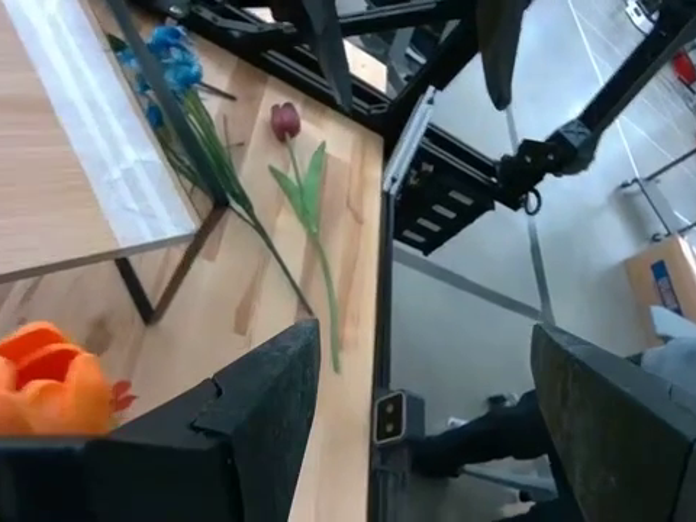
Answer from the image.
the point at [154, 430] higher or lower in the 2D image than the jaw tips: Lower.
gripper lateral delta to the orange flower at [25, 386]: Left: 66 millimeters.
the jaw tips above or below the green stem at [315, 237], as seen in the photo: Below.
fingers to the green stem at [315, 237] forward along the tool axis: 414 millimeters.
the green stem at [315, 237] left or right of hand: Left.
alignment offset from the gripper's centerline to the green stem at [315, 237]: Left: 96 millimeters, down: 97 millimeters.
